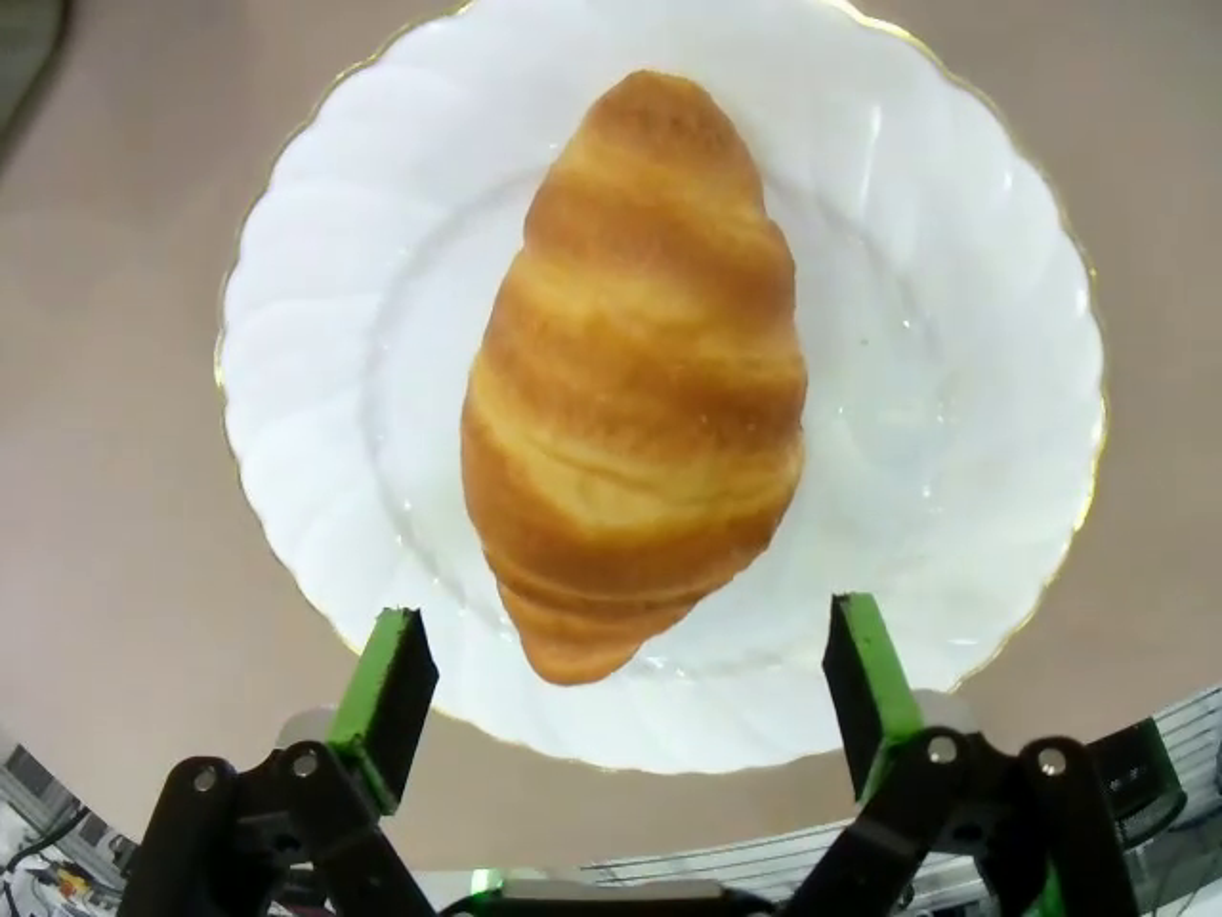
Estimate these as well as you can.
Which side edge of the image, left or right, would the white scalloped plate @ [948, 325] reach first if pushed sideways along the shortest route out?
right

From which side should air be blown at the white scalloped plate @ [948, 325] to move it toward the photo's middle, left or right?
right

